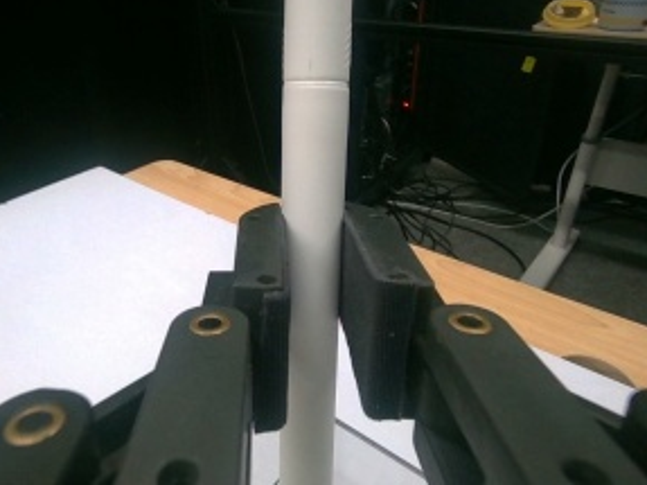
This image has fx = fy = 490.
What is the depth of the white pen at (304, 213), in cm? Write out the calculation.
Real span ≈ 1.1 cm
Endpoints: (282, 213), (341, 215)
Span in pixels = √((341 - 282)² + (215 - 213)²) = 59 px
Distance from the camera = focal length · real span / span in pixels = 490 · 1.1 / 59 = 9.1 cm
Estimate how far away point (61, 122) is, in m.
0.93
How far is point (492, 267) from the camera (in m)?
1.56
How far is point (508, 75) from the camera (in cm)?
160.2
